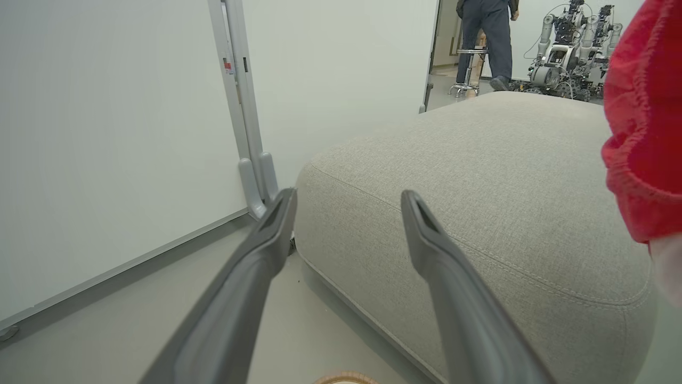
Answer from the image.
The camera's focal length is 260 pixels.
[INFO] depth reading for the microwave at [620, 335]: not in this picture
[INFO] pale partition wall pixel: [107, 132]
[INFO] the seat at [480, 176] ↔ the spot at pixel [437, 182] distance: 6.6 cm
